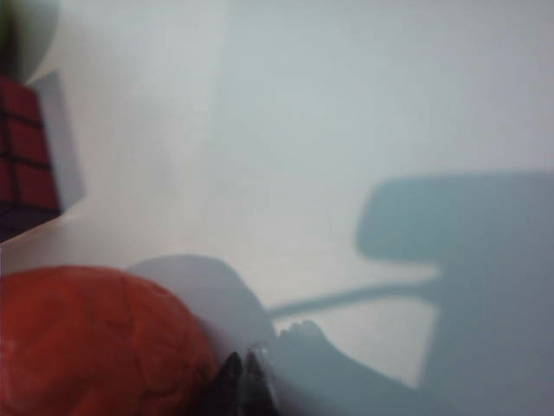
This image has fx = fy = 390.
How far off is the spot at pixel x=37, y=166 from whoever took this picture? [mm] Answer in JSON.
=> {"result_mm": 153}
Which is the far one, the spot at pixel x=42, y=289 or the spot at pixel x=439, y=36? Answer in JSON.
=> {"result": "spot at pixel x=439, y=36"}
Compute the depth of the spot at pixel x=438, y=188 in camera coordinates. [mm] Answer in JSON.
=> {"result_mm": 117}
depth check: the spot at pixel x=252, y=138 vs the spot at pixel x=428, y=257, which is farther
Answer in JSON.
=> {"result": "spot at pixel x=252, y=138"}
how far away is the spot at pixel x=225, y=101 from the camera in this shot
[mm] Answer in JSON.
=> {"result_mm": 142}
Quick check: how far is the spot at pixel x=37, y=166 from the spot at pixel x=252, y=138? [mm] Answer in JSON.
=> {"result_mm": 86}
